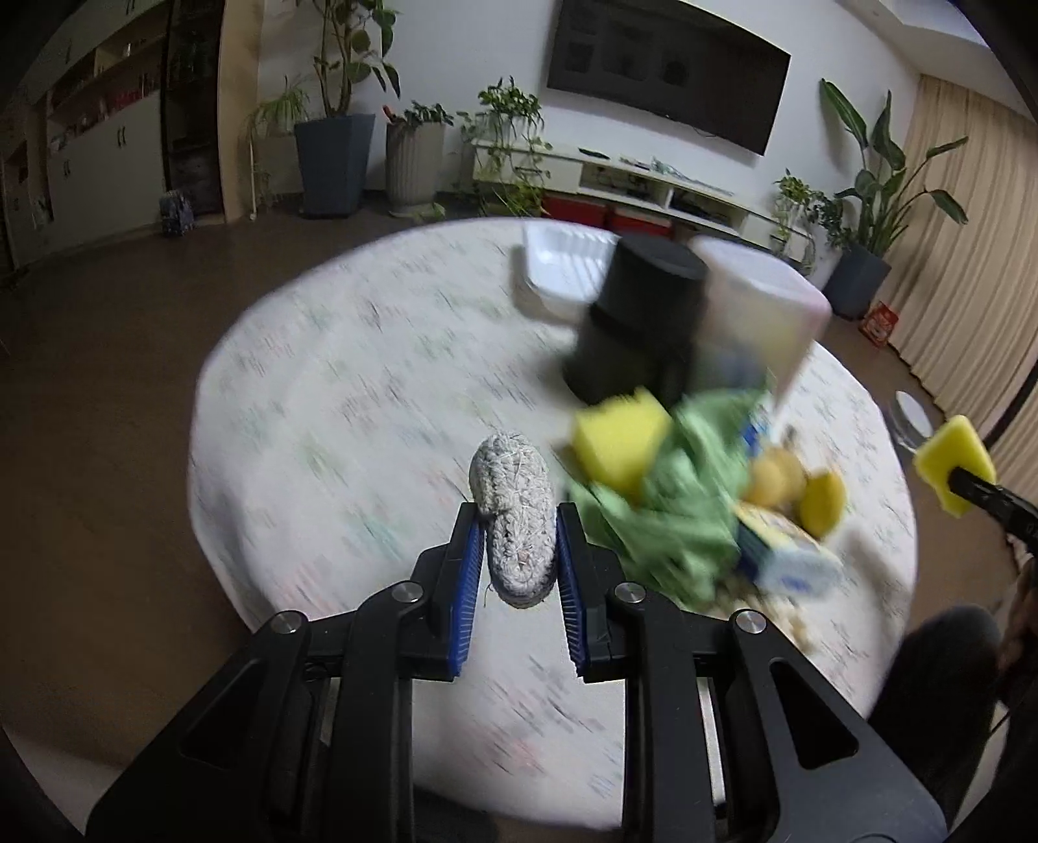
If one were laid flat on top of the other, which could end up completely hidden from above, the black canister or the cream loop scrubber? the cream loop scrubber
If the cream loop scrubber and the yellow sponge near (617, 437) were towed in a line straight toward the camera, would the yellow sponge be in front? no
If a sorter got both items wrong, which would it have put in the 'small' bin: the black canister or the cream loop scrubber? the black canister
